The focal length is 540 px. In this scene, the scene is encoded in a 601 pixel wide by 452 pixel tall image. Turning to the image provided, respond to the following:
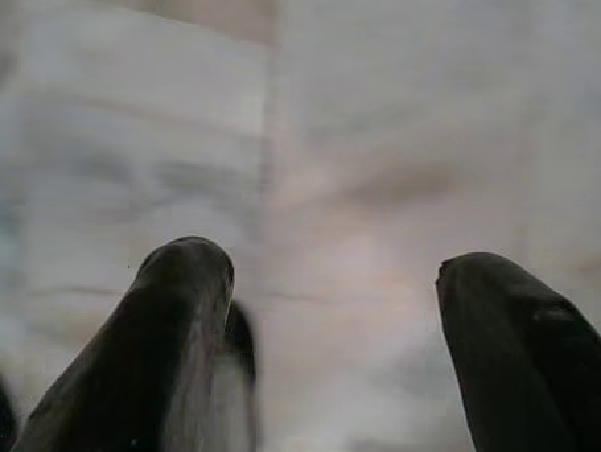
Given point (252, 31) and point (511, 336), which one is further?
point (252, 31)

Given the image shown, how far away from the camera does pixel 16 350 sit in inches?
24.49

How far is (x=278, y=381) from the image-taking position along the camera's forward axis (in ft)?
2.113

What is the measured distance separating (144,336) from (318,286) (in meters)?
0.593

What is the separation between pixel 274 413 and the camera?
642 millimetres

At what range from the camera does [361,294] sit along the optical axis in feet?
2.149

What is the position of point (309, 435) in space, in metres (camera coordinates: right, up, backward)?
(0.011, -0.259, -0.645)

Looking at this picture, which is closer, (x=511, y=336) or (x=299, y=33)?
(x=511, y=336)

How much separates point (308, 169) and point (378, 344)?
234 millimetres

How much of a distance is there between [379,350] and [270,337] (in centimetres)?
13.8

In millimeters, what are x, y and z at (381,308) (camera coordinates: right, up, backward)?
(100, -103, -656)

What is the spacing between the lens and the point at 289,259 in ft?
2.136

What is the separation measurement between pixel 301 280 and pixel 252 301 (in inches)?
2.57

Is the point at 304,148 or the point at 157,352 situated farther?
the point at 304,148

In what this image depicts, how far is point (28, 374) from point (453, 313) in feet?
2.150

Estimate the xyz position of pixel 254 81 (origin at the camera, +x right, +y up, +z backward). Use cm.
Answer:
(-5.8, 17.9, -65.7)

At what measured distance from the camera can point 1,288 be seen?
624 millimetres

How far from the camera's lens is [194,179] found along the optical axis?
2.123 ft

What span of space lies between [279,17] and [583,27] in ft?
1.633

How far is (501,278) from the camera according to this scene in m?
0.084

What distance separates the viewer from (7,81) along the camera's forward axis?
2.207 feet
